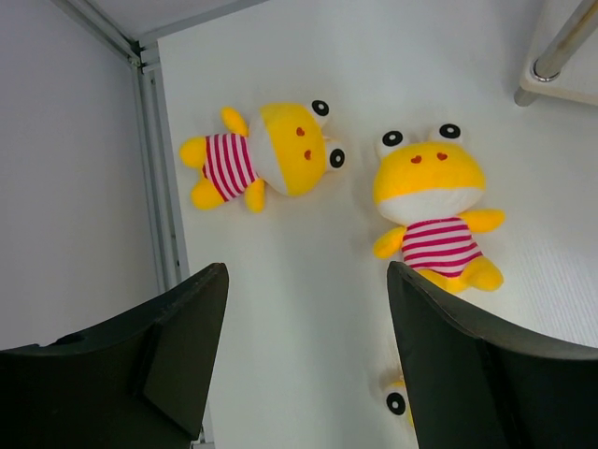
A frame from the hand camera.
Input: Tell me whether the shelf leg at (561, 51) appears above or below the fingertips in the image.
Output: above
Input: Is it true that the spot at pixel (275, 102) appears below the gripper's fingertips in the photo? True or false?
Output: false
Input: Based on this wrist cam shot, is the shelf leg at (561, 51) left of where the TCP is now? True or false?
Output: false
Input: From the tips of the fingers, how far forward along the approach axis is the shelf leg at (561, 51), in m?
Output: 0.278 m
